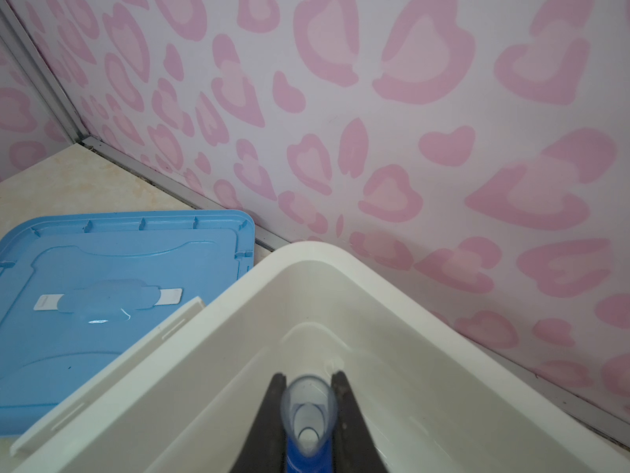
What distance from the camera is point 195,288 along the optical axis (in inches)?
12.53

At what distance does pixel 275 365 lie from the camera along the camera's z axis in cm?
19.5

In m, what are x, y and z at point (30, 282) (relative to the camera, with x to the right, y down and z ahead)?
(-0.351, 0.053, 0.314)

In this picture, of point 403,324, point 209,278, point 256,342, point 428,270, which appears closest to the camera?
point 403,324

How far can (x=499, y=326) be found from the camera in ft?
0.94

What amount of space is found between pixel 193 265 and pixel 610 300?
406mm

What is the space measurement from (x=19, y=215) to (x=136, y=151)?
19.0cm

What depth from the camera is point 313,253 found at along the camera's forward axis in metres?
0.15

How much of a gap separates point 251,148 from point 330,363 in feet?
0.78

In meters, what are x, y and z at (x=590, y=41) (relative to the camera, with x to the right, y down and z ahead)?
(0.139, -0.093, 0.139)

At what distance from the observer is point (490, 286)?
0.26 meters

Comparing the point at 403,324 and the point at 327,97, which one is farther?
the point at 327,97

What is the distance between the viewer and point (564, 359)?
26.9 cm

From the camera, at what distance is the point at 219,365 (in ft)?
0.45

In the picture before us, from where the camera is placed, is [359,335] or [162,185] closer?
[359,335]

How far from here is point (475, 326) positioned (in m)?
0.30

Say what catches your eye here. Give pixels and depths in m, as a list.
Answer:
- tiny blue-based cylinder [308,403]: 0.078 m

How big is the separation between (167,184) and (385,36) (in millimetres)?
415
